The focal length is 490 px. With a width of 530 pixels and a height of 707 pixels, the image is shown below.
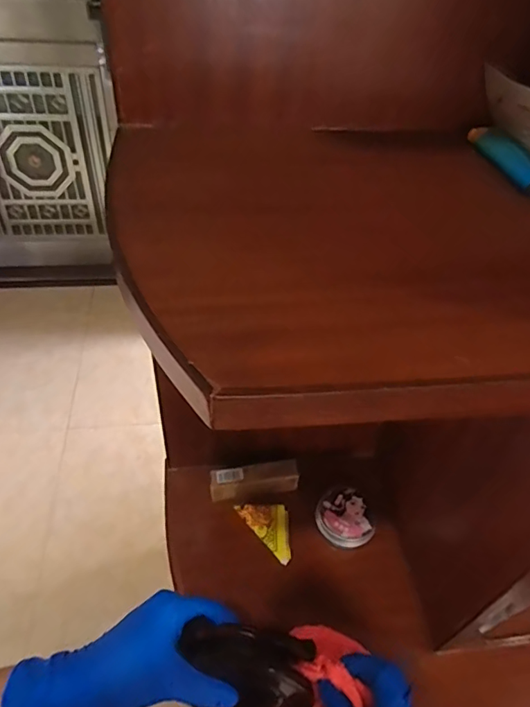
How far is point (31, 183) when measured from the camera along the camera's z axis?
2.016 metres

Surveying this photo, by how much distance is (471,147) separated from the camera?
0.336m

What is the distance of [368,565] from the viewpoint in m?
0.548

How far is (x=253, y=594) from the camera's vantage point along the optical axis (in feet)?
1.728

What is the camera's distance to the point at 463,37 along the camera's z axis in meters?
0.308

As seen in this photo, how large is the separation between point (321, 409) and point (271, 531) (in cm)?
43.3

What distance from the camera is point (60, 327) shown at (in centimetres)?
198.6

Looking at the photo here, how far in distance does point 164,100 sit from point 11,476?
5.005 ft

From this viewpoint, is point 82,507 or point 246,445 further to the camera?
point 82,507

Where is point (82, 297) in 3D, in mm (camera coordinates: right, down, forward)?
(-776, -239, 2062)

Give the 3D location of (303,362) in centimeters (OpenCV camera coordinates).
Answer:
(1.4, 0.3, 17.8)

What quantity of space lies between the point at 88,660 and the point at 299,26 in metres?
0.448

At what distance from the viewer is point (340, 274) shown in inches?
8.66

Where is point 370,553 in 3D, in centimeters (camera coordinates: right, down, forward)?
(12.0, 22.9, 55.9)

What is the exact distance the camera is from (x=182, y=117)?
31.3 cm

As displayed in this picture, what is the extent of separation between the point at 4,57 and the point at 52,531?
62.61 inches

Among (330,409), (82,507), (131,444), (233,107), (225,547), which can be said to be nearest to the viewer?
(330,409)

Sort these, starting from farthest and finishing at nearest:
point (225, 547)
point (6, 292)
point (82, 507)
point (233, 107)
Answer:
point (6, 292), point (82, 507), point (225, 547), point (233, 107)

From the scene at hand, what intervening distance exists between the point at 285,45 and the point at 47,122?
6.097 ft

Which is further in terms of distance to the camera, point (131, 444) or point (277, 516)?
point (131, 444)

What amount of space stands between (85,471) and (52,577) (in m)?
0.320

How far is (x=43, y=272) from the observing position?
222.1cm

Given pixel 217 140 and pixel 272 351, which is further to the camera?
pixel 217 140
